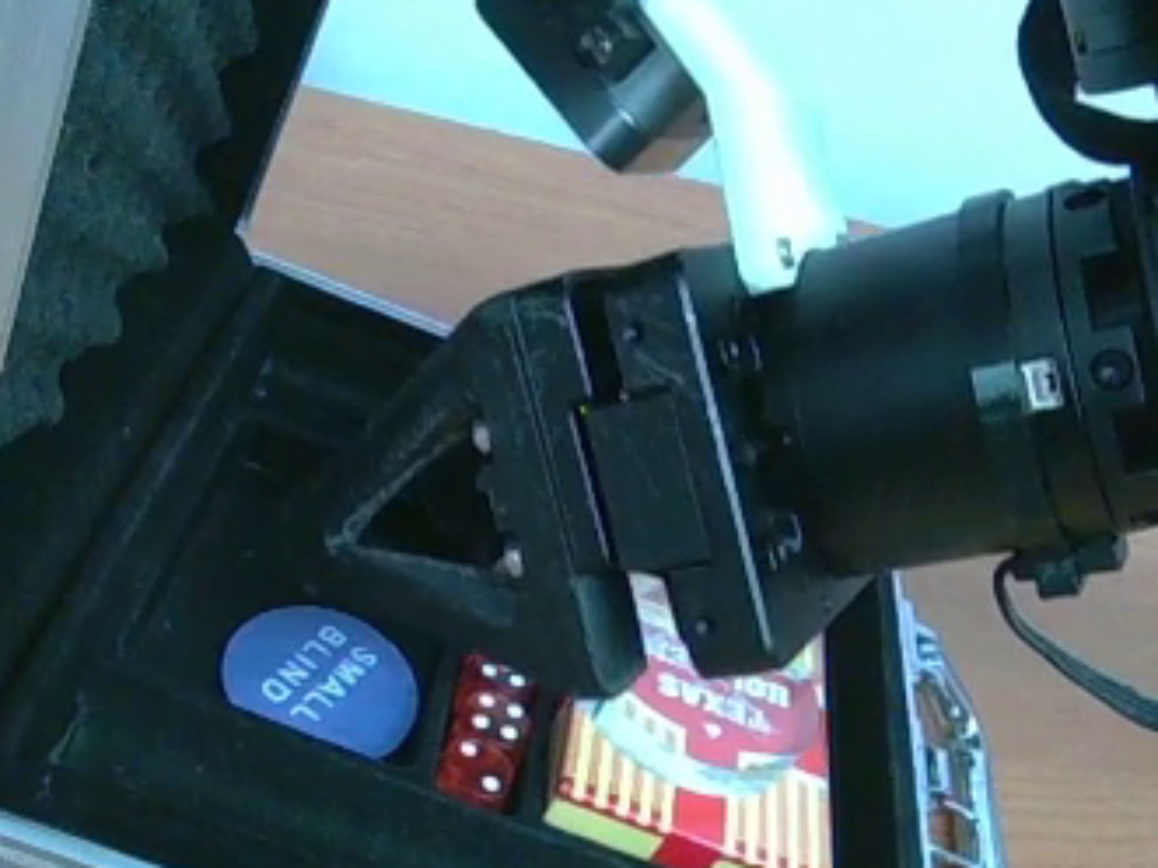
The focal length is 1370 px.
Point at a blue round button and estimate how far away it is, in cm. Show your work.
Location: (316, 673)
Edge pixels: (232, 640), (413, 705)
Apparent size = sqrt((413 - 232)^2 + (705 - 640)^2) = 192 px
Physical size ≈ 4.5 cm
Distance = focal length * physical size / apparent size = 1370 * 4.5 / 192 = 32.1 cm
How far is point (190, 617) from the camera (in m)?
0.325
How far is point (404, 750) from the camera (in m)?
0.314
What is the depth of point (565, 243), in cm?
52.6
